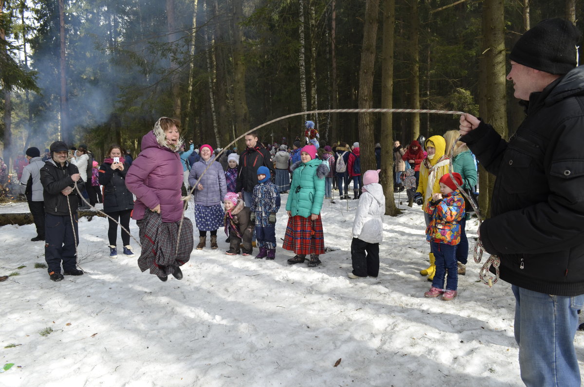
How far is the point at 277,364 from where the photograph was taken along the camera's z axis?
11.8ft

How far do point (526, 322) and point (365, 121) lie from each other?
337 inches

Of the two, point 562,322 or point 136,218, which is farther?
point 136,218

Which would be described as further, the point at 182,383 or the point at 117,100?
the point at 117,100

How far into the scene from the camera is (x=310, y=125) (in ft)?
41.5

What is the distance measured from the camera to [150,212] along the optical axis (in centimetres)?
477

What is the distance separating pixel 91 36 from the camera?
793 inches

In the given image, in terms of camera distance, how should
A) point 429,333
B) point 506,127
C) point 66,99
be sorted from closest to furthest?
1. point 429,333
2. point 506,127
3. point 66,99

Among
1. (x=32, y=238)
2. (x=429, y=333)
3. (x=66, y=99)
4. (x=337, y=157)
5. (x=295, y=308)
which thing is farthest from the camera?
(x=66, y=99)

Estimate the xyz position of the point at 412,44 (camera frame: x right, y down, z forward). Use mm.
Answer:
(4095, -5059, 13016)

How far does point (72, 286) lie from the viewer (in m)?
5.86

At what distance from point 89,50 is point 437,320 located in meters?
27.9

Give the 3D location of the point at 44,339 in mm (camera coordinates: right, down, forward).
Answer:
(-2698, 1587, 4191)

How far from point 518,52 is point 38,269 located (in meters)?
7.66

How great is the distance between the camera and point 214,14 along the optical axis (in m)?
19.0

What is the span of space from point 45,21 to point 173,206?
25690mm

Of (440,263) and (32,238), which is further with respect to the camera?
(32,238)

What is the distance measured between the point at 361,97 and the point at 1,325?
26.5 feet

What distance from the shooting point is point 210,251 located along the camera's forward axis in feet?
25.1

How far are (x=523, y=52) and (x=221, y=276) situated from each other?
5193 millimetres

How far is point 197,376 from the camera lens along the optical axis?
3414 millimetres

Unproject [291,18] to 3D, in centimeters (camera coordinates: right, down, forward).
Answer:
(-1, -604, 1324)

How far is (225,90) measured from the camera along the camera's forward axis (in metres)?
25.2
